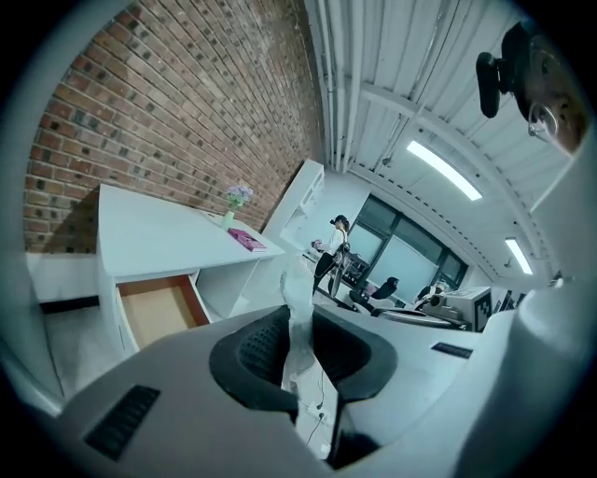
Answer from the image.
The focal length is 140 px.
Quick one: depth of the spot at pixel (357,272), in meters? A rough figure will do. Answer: 3.34 meters.
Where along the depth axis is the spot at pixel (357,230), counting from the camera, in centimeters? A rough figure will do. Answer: Approximately 342 centimeters.
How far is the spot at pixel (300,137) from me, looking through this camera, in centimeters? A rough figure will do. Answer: It's about 166 centimeters away.
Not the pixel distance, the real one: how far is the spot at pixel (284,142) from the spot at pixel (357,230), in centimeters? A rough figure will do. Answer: The distance is about 274 centimeters.
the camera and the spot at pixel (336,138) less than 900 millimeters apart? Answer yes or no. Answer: No.
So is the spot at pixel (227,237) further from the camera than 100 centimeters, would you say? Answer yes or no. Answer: No.
